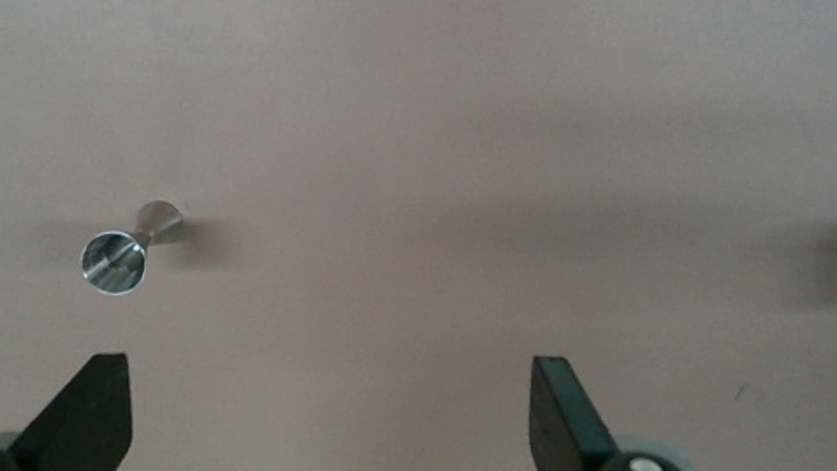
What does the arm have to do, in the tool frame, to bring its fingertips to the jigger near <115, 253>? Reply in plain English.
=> Shift 18.0 centimeters left, 5.1 centimeters down and 33.1 centimeters forward.
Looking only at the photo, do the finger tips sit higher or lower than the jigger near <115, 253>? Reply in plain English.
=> In the photo, the finger tips appear lower than the jigger near <115, 253>.
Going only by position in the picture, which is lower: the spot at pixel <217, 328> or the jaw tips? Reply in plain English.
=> The jaw tips are lower in the picture.
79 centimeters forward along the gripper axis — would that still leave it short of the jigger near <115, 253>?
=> no
